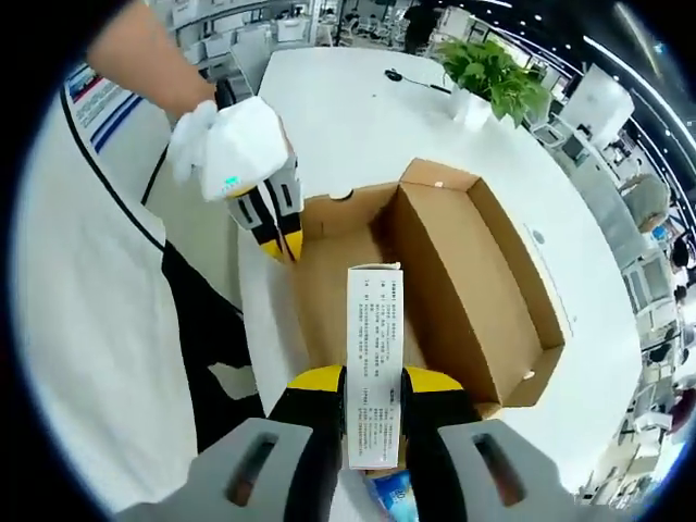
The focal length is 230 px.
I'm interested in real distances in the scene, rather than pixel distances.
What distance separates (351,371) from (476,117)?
0.787 meters

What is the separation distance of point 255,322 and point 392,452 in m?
0.239

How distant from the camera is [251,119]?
0.120m

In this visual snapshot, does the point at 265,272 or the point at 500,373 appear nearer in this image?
the point at 500,373

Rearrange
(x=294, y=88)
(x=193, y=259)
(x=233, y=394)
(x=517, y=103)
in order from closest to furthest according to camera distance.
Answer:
1. (x=517, y=103)
2. (x=294, y=88)
3. (x=233, y=394)
4. (x=193, y=259)

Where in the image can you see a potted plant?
[492, 72]

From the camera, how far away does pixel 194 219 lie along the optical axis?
115.5cm

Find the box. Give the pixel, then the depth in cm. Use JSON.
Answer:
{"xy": [446, 277], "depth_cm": 23.1}

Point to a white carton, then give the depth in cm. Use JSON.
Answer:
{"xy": [374, 353], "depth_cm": 10.7}

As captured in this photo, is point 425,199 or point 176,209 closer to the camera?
point 425,199

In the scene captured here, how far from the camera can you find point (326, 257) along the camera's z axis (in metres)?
0.319

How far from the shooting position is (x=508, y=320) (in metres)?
0.247

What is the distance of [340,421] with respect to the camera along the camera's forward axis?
0.249ft

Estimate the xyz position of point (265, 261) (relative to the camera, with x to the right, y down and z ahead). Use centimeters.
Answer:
(-14.2, -0.7, 30.7)

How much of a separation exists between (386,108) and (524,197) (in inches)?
18.34

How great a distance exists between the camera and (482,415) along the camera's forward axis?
0.173 m

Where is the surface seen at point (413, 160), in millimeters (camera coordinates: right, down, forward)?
(59, -131, 257)

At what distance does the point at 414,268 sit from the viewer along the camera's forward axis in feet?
0.947

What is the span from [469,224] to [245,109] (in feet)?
0.997

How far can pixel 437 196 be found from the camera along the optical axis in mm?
301
